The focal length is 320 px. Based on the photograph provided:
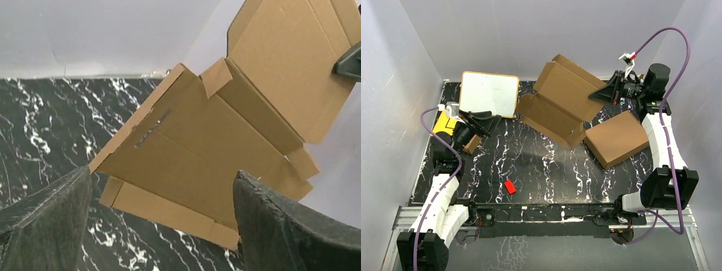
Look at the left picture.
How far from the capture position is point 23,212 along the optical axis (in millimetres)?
89

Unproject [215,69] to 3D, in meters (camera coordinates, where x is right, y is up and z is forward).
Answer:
(0.031, 0.058, 0.282)

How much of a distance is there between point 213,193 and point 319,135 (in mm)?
155

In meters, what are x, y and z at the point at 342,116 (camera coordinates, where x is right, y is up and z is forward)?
(0.393, 0.048, 0.794)

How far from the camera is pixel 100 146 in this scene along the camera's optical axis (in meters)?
0.610

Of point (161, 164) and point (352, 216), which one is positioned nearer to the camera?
point (161, 164)

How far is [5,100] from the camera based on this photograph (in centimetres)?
56.2

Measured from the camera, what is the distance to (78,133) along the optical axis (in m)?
0.602

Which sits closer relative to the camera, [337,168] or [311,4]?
[311,4]

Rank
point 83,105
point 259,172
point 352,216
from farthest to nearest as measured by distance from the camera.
point 352,216 → point 83,105 → point 259,172

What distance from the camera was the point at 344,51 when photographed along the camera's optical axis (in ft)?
1.286

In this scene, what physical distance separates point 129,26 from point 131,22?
11 millimetres

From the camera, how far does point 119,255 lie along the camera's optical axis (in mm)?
456

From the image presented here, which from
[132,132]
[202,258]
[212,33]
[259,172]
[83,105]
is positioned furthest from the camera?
[212,33]

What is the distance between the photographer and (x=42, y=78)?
0.668 m

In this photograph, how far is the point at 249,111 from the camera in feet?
1.117

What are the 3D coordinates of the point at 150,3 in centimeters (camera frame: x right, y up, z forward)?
(-7.4, 32.6, 78.5)

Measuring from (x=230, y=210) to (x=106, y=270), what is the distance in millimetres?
188

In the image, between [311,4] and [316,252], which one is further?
[311,4]

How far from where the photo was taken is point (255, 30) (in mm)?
289

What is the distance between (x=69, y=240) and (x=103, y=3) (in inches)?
26.40

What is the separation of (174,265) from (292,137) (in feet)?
0.879

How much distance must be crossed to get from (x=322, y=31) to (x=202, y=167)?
0.195 m
